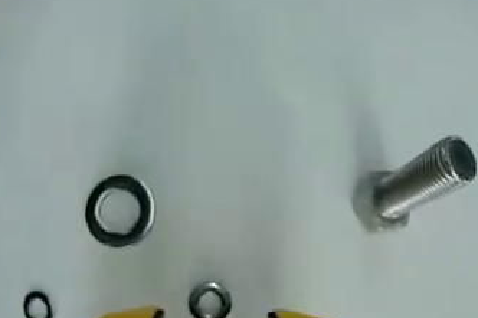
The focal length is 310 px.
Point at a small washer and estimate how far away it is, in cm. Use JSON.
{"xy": [209, 301], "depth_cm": 12.9}
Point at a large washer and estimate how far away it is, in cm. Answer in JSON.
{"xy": [120, 209], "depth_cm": 14.3}
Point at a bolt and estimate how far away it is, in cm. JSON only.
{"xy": [419, 183], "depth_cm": 9.4}
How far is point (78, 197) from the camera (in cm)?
14.6
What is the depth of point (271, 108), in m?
0.158
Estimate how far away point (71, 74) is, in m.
0.170
